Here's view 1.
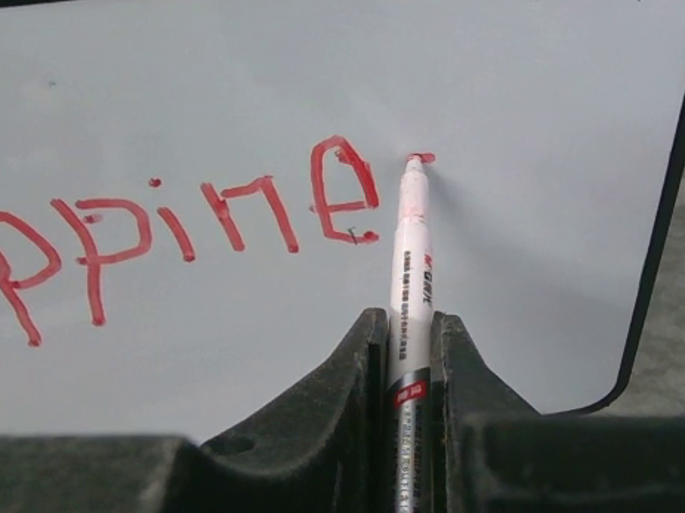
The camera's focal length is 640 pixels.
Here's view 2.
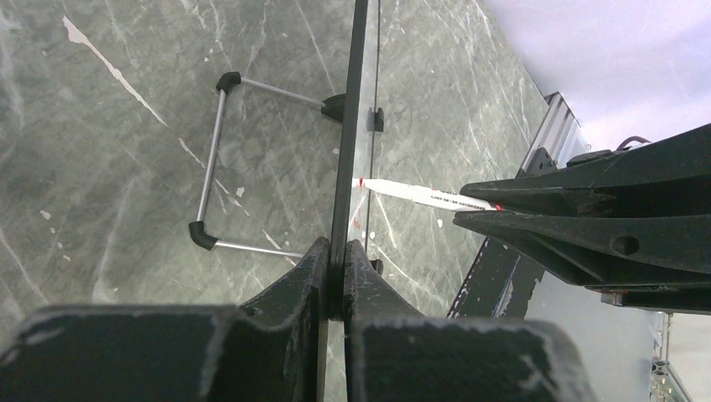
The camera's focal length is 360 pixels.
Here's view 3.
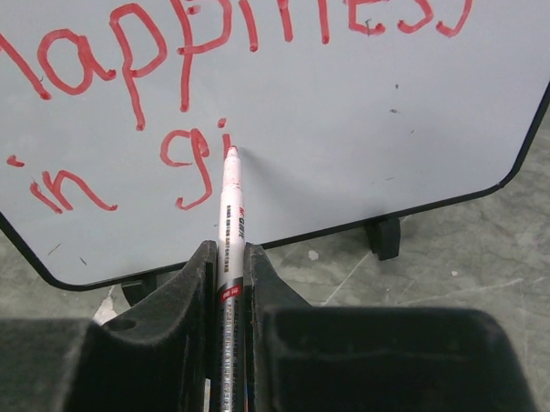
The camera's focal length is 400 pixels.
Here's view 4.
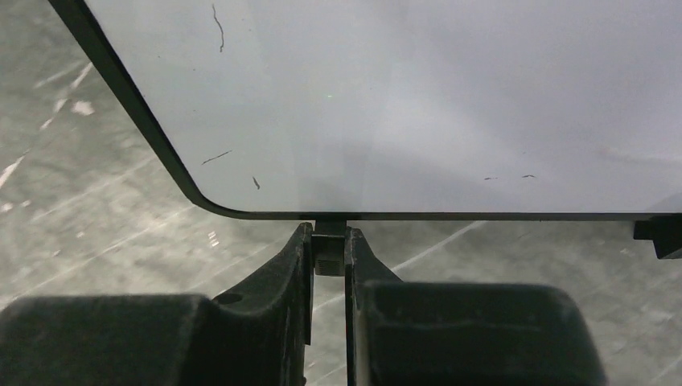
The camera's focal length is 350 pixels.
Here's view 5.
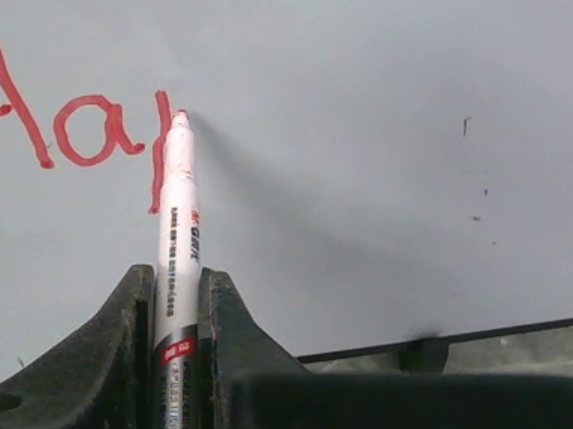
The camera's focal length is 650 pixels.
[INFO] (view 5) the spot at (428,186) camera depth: 10 inches
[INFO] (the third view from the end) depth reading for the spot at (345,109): 8 inches
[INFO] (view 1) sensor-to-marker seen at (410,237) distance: 6 inches
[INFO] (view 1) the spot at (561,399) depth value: 10 inches
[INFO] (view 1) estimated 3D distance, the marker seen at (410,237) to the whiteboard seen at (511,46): 2 inches
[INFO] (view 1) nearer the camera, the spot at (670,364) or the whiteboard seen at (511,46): the whiteboard seen at (511,46)
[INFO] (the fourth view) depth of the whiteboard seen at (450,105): 4 inches
